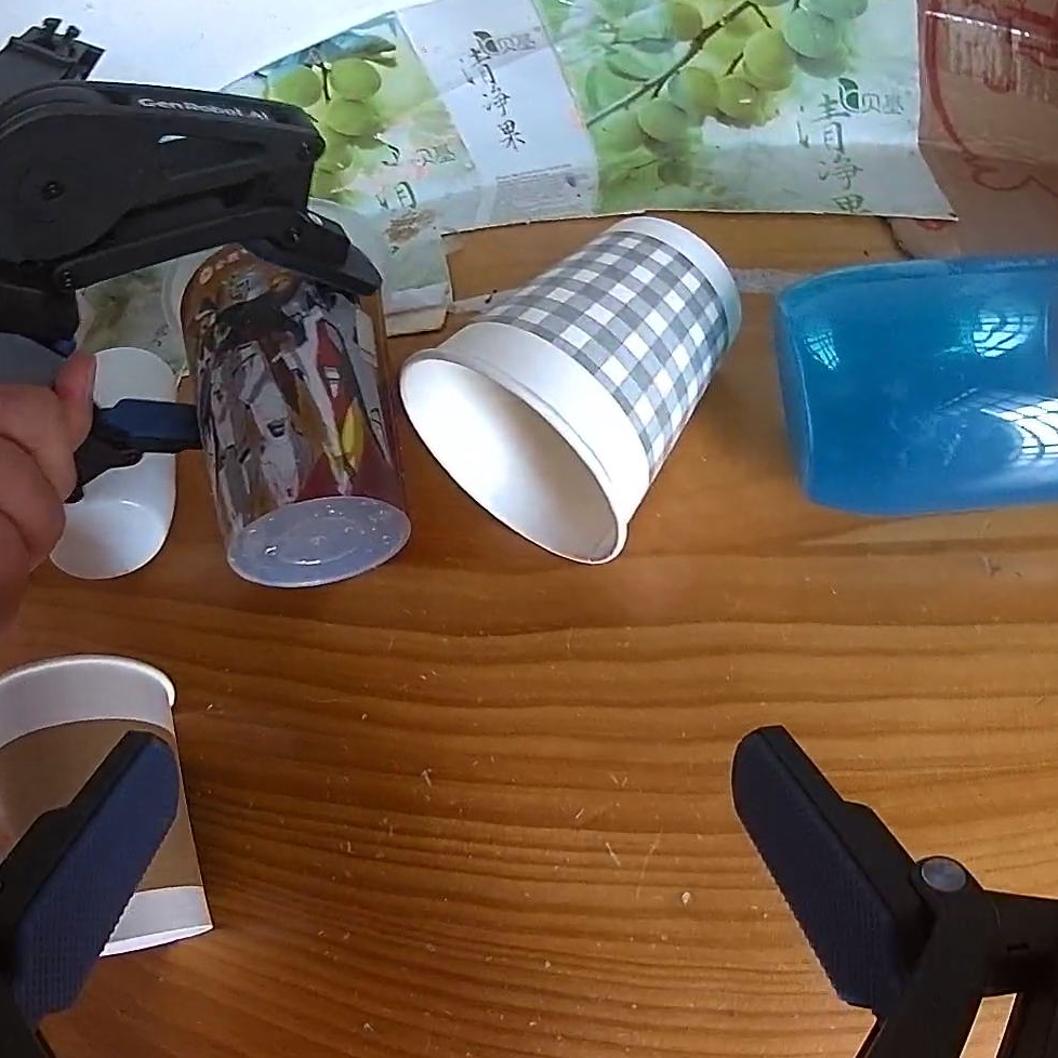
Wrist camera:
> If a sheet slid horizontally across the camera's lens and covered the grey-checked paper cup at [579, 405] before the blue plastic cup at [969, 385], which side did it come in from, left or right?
Left.
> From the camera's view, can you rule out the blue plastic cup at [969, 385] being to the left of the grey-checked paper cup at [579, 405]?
Yes.
